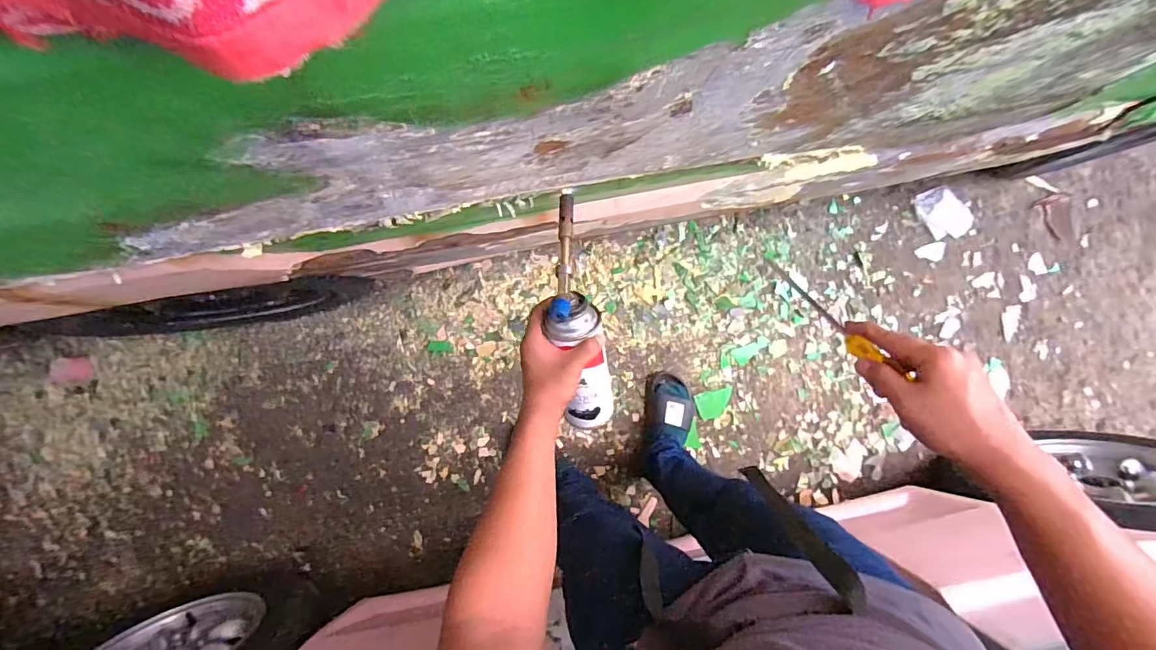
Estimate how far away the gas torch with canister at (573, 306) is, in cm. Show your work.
Edge pixels: (559, 199), (610, 418)
Physical size parallel to the image plane ≈ 25.4 cm
Apparent size = √((610 − 559)² + (418 − 199)²) = 225 px
Focal length ≈ 500 px
Depth = focal length × physical size / apparent size = 500 × 25.4 / 225 = 56.4 cm
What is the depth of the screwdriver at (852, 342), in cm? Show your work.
Edge pixels: (764, 259), (918, 378)
Physical size parallel to the image plane ≈ 18.3 cm
Apparent size = √((918 − 764)² + (378 − 259)²) = 195 px
Depth = focal length × physical size / apparent size = 500 × 18.3 / 195 = 46.9 cm
